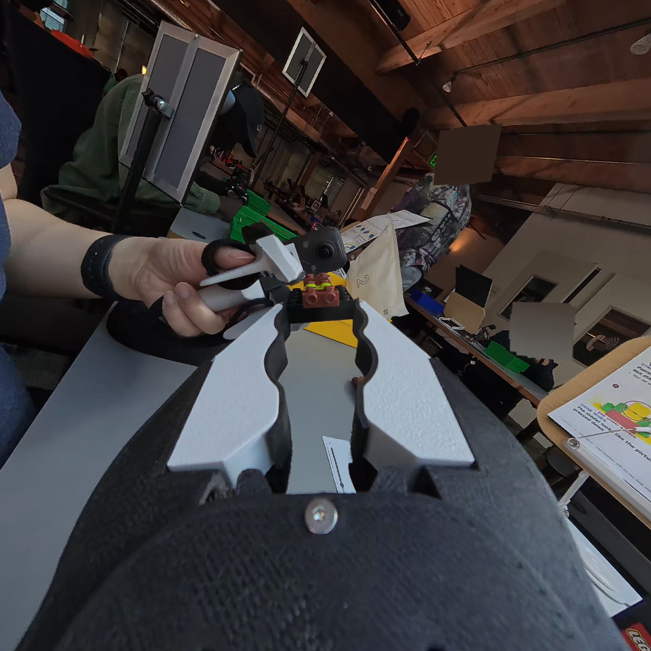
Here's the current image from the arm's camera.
the surface at (x=142, y=132) depth from viewpoint (mm): 570
true distance the surface at (x=83, y=238) to the surface at (x=102, y=51) (mm): 7540
the surface at (x=70, y=96) range from camera (mm): 915
the surface at (x=63, y=234) depth (from camera) (mm): 269
the surface at (x=313, y=363) range from camera (mm): 485
